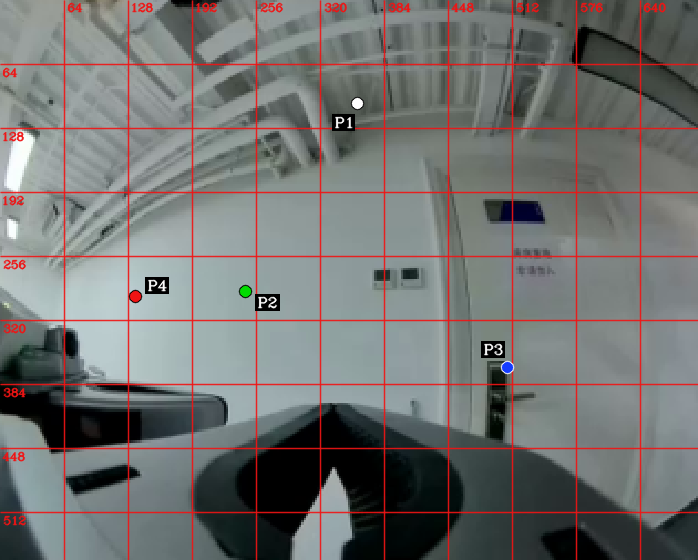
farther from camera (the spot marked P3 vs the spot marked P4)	the spot marked P4
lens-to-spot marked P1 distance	118.0 centimetres
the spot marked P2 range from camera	108.9 centimetres
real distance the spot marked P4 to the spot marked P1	217.8 centimetres
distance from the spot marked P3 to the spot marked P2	124.7 centimetres
